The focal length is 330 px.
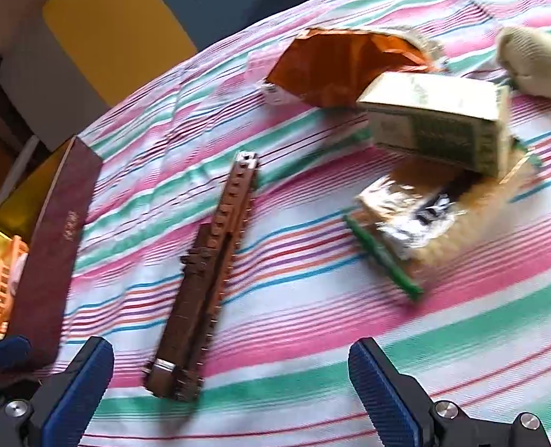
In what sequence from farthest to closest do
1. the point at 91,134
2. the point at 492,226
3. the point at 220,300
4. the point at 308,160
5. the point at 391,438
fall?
1. the point at 91,134
2. the point at 308,160
3. the point at 220,300
4. the point at 492,226
5. the point at 391,438

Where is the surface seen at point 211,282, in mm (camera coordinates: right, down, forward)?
(-34, 31, 170)

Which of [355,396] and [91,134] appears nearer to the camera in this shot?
[355,396]

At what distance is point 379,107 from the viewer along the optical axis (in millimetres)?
145

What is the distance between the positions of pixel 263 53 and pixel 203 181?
0.128 metres

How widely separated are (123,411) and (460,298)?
0.187 meters

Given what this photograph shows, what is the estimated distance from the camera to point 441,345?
4.50 inches

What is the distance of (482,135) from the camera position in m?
0.114

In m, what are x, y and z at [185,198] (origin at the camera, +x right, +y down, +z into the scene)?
(-0.069, -0.020, 0.249)

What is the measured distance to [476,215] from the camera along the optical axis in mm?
125

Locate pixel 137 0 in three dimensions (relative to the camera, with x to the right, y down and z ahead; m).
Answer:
(-0.378, -0.679, 0.755)

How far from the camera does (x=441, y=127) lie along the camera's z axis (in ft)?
0.418

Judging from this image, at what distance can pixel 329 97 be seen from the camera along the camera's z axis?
0.674 feet

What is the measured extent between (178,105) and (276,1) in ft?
2.196

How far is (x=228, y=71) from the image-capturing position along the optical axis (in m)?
0.348

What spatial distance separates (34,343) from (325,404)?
221 mm

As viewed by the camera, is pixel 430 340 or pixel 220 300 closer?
pixel 430 340

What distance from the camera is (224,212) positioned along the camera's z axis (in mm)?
192

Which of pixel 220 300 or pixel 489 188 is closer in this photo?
pixel 489 188

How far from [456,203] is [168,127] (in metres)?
0.302

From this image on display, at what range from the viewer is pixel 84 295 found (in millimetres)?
239

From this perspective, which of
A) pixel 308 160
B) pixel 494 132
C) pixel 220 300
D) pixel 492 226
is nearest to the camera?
pixel 494 132

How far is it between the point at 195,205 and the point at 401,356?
0.567ft
